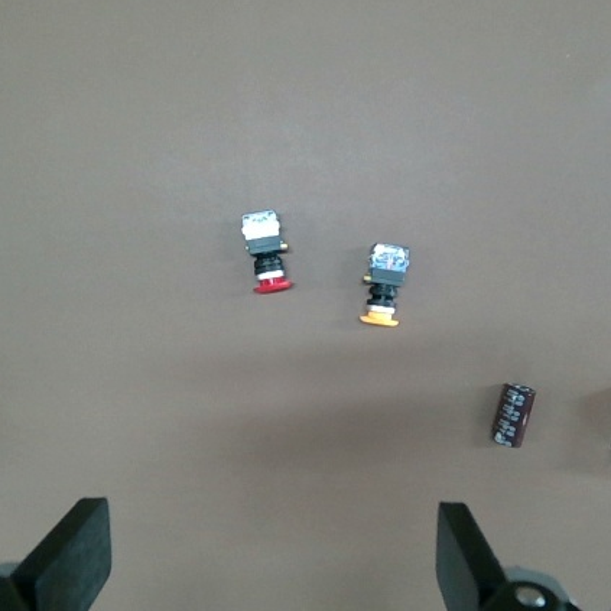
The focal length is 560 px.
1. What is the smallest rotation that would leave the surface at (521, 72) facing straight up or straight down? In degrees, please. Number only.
0
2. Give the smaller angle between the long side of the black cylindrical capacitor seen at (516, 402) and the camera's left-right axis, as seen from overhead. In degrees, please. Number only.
77
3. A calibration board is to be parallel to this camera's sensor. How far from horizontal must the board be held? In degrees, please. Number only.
6
